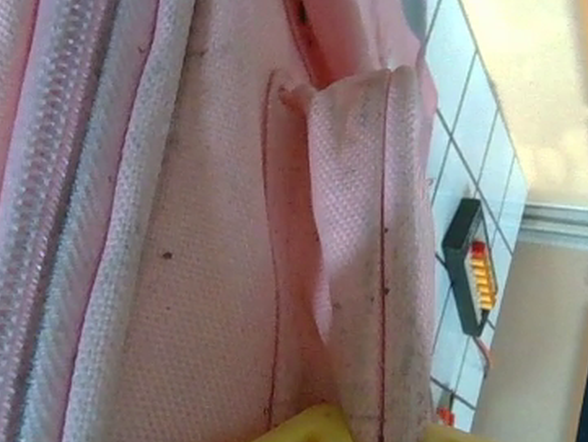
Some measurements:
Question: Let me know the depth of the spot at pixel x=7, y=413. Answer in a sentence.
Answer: In this image, the depth of the spot at pixel x=7, y=413 is roughly 3in.

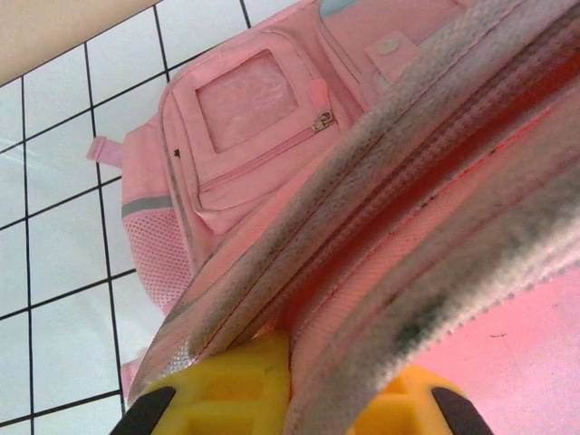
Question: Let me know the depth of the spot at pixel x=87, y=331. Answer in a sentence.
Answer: In this image, the depth of the spot at pixel x=87, y=331 is roughly 13in.

